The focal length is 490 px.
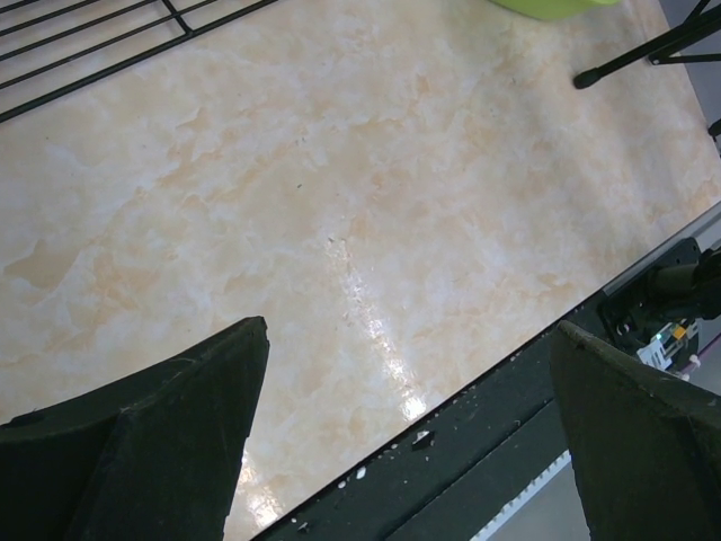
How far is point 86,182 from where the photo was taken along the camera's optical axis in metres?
0.36

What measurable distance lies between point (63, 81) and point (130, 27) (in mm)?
64

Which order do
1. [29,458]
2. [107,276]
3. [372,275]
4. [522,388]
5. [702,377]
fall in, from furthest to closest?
[702,377]
[522,388]
[372,275]
[107,276]
[29,458]

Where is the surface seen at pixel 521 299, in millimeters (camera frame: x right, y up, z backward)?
(165, -30, -488)

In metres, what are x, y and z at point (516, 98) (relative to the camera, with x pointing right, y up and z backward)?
(0.170, 0.187, -0.514)

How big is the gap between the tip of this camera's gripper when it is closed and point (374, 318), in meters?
0.28

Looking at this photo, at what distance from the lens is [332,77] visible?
43.7cm

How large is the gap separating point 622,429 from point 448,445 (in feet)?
1.21

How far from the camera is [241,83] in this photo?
406 millimetres

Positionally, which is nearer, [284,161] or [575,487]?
[284,161]

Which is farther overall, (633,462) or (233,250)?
(233,250)

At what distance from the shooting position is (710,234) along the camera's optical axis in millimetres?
615

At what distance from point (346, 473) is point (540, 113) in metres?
0.42

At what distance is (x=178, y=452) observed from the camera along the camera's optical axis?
96 millimetres

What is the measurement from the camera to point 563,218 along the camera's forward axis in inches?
20.53

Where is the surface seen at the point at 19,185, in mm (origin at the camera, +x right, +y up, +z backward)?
(-227, 57, -344)

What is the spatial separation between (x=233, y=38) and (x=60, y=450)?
1.340 feet

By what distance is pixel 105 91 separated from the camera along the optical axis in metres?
0.37

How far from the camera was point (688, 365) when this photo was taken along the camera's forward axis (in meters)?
0.56

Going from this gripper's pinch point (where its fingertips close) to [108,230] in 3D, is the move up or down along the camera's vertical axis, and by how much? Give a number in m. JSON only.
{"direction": "up", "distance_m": 0.048}

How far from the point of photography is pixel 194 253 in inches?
14.93

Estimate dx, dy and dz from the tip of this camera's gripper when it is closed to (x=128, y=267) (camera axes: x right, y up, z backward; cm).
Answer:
(-17.8, 2.1, -21.4)

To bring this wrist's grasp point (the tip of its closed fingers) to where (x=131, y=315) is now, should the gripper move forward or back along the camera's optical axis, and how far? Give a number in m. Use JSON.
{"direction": "forward", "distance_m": 0.211}

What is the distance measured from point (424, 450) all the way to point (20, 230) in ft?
1.14

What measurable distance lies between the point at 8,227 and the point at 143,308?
9.7 centimetres

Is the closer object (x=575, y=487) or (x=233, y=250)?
(x=233, y=250)

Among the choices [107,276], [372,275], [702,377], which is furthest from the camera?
[702,377]
